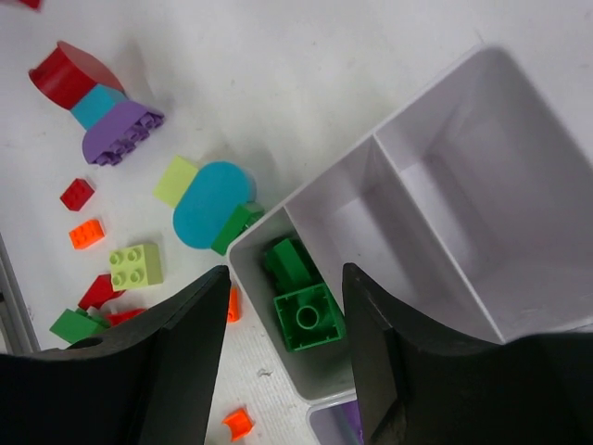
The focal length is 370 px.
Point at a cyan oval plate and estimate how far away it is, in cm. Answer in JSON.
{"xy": [220, 185], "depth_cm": 24.3}
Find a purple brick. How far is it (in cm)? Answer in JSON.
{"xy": [114, 136], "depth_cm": 27.3}
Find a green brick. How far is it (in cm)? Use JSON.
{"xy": [309, 314], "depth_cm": 21.0}
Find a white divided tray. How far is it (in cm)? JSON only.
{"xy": [460, 204], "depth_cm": 23.7}
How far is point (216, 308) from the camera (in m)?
0.123
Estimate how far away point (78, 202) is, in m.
0.304
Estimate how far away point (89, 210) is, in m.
0.310
